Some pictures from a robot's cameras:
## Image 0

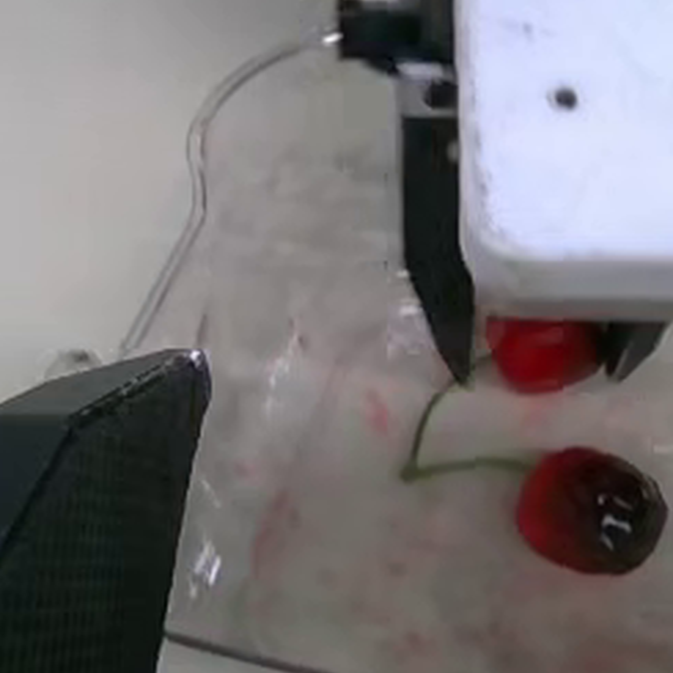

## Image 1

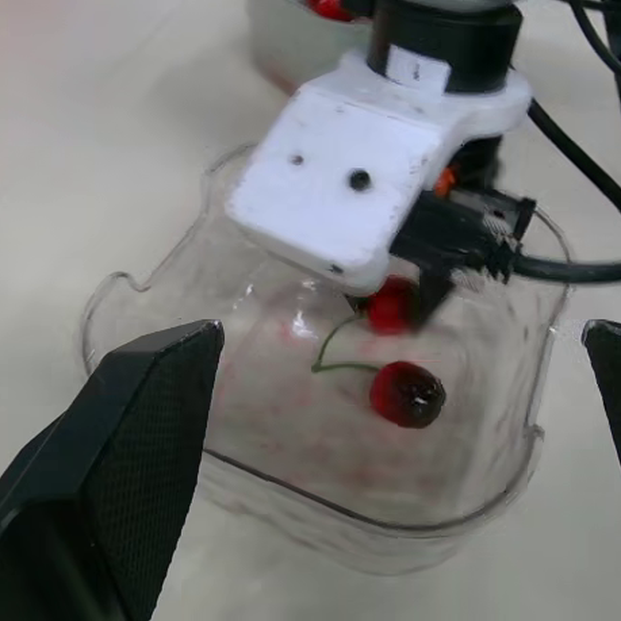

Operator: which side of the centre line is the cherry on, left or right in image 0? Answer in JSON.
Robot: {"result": "right"}
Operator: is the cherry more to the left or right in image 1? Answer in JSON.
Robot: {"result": "right"}
